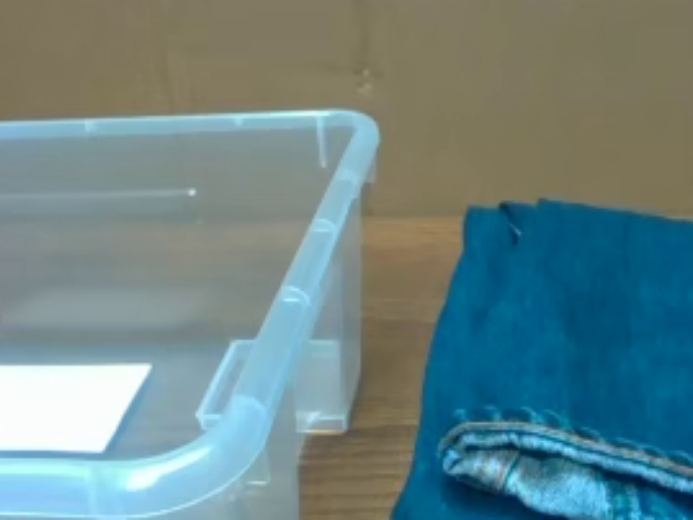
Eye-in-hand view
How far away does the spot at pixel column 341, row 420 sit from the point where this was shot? ~0.408m
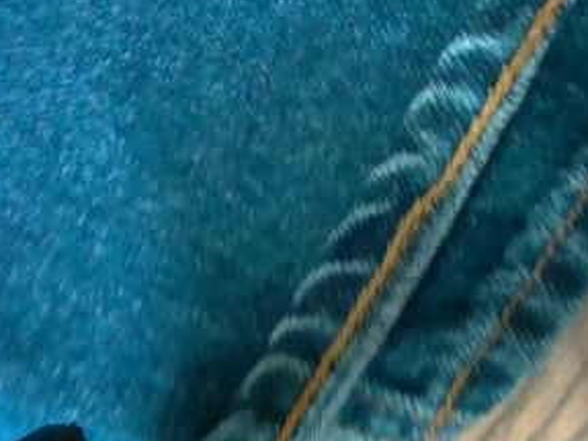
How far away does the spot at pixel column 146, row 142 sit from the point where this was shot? ~0.121m
